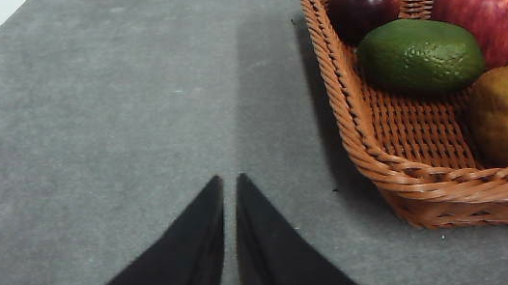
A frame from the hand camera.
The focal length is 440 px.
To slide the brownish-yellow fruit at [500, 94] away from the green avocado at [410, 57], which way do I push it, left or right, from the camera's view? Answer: right
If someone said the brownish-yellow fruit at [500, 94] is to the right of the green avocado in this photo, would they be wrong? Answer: no
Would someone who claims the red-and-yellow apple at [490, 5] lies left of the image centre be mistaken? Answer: yes
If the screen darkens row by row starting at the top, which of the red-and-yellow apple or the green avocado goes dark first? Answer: the red-and-yellow apple
